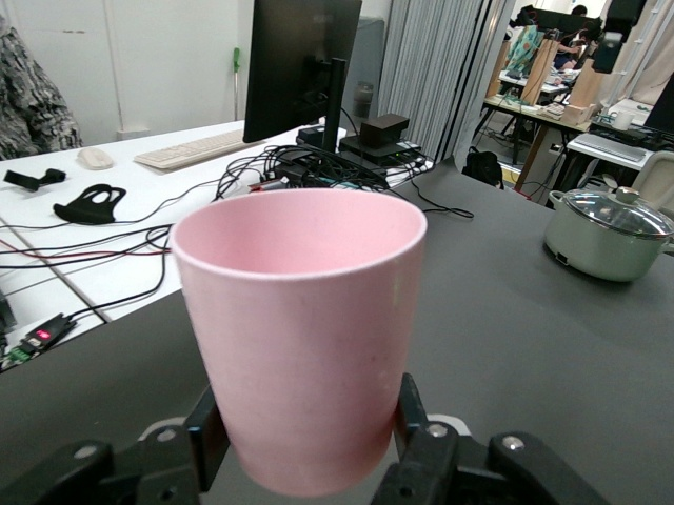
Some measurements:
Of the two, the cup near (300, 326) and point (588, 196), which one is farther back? Point (588, 196)
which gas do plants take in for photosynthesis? Carbon dioxide
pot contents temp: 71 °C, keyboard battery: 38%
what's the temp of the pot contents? 71 °C
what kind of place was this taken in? An office or lab workspace
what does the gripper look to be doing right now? It's holding, or about to grasp, a pink cup.
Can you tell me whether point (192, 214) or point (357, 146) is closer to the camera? Point (192, 214)
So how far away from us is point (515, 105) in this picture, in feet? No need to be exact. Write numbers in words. Eight feet
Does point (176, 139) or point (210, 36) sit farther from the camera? Point (210, 36)
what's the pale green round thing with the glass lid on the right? A cooking pot
